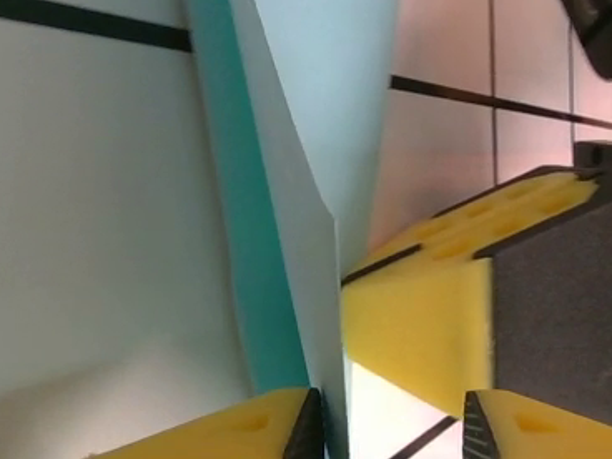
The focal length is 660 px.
1. Between the point at (x=256, y=203) and the point at (x=123, y=456), which is further from where the shot was taken?
The point at (x=256, y=203).
2. Guess how far the point at (x=35, y=93) is from the lens.
3.8 in.
3. Now find how far the point at (x=123, y=456) is from the point at (x=93, y=110).
2.1 in.
4. Give me the range from the camera to the point at (x=220, y=236).
4.9 in.
5. What's the depth of the point at (x=185, y=305) in this frame?
4.7 in.
6. How far are the point at (x=185, y=305) and the point at (x=256, y=203) from each other?
0.9 in.
7. Tell me how far into the scene the point at (x=531, y=308) sits, measured from the camera.
4.9 in.
8. Checking: how far is the point at (x=93, y=110) from my camera right now?
4.1 in.
